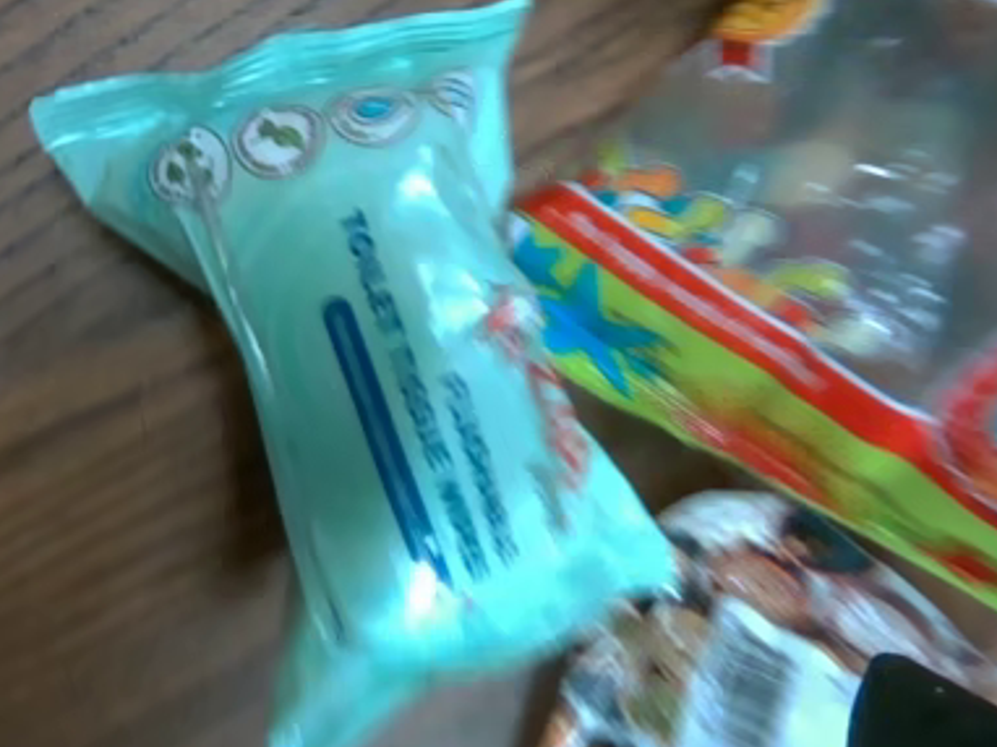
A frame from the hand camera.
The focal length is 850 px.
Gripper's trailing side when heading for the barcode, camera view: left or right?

Left.

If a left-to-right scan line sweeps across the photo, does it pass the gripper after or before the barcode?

Before.

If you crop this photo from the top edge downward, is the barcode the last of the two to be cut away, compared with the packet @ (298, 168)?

Yes.

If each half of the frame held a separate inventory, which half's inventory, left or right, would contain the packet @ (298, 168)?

Left.

